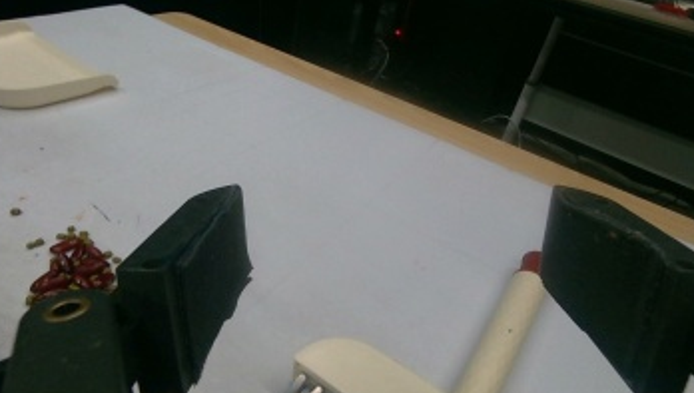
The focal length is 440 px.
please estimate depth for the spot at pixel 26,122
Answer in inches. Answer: 14.5 in
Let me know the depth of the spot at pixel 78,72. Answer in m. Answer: 0.450 m
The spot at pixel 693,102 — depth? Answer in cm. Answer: 133.4 cm
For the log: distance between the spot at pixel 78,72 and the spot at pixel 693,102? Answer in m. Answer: 1.642 m
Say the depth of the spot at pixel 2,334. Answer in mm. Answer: 218 mm
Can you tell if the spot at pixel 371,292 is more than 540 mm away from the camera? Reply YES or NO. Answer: NO
